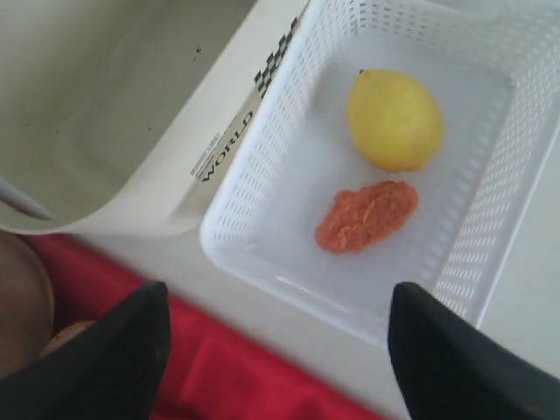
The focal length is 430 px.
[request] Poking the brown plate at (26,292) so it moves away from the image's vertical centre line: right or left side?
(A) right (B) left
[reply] (A) right
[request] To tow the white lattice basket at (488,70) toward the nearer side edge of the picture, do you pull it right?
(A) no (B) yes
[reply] (B) yes
